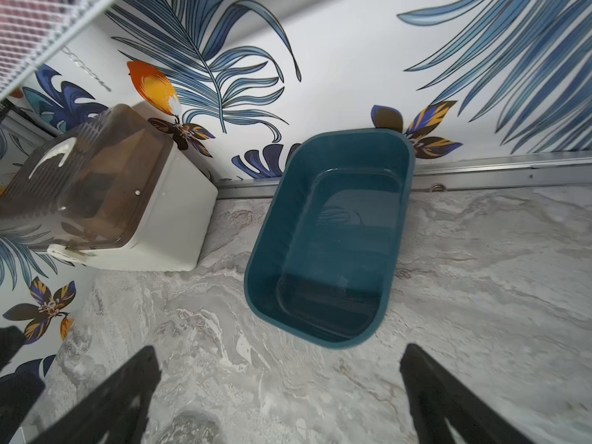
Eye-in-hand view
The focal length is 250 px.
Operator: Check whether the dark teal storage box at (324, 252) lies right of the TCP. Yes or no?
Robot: Yes
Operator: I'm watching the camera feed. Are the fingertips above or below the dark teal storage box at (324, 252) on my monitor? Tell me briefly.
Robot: The fingertips appear below the dark teal storage box at (324, 252) in the frame.
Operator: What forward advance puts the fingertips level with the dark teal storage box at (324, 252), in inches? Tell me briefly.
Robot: The dark teal storage box at (324, 252): 8.8 inches.
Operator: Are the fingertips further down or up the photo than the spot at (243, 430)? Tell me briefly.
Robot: In the photo, the fingertips appear further up.
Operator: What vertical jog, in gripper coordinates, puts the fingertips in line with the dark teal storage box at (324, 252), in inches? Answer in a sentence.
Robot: The gripper should go 4.1 inches down.
